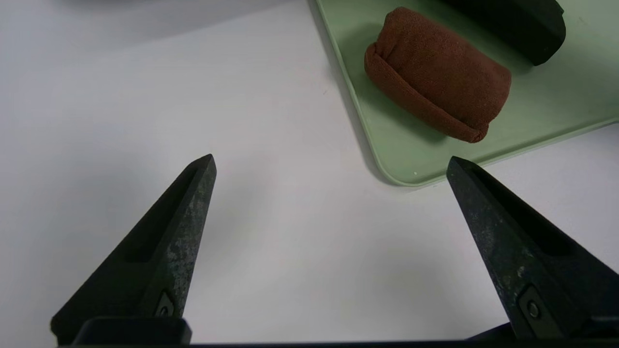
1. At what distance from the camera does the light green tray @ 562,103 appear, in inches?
12.2
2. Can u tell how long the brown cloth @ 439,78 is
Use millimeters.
112
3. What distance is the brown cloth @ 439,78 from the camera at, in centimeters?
24.8
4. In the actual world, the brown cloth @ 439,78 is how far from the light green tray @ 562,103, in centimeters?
16.2
